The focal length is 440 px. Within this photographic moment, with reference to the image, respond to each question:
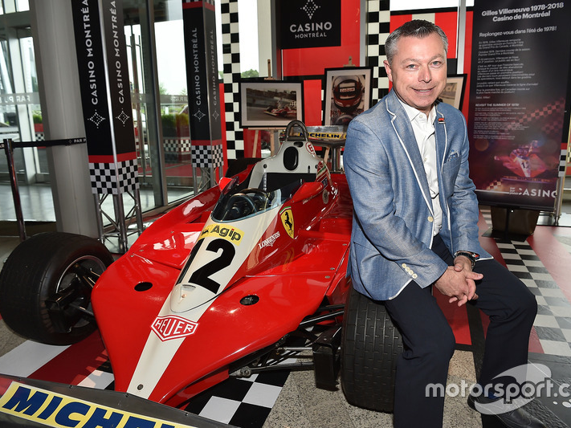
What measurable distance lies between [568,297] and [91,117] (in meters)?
4.08

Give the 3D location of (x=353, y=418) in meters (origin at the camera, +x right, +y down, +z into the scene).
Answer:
(0.29, 0.88, 1.86)

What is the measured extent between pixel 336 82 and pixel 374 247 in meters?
4.36

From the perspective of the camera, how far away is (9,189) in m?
7.20

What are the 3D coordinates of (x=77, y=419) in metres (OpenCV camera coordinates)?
(-0.39, 0.39, 0.84)

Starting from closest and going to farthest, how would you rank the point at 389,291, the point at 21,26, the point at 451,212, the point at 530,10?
the point at 389,291 < the point at 451,212 < the point at 530,10 < the point at 21,26

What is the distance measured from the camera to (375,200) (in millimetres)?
1510

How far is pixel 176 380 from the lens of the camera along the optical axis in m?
1.63

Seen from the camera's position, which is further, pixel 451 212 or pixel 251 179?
pixel 251 179

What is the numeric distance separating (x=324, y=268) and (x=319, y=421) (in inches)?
29.1

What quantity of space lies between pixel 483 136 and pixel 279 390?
346 cm

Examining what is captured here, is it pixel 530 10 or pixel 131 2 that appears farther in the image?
pixel 131 2

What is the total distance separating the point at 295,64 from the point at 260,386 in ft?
18.0

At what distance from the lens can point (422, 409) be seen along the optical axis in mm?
1398

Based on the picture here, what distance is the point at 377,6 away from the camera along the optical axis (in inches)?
230

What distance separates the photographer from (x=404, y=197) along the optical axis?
157cm

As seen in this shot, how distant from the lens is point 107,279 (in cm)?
216

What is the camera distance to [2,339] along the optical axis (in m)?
2.64

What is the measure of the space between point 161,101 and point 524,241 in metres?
5.14

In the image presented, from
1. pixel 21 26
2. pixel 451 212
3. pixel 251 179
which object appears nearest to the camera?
pixel 451 212

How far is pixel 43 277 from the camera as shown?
2.16 metres

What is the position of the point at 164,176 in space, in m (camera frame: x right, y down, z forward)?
(-1.75, -0.55, 6.37)

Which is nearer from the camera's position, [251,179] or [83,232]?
[251,179]
